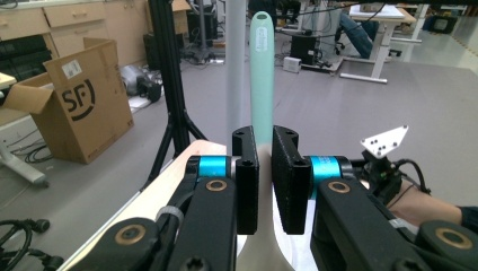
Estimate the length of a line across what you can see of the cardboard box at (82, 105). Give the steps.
Physical size: about 65.9 cm
Opposite edges: (51, 61), (110, 144)
Size in the image = sqrt((110 - 51)^2 + (144 - 61)^2) = 102 px
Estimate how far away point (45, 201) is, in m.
1.33
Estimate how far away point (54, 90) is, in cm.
130.6
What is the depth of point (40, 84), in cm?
141.3
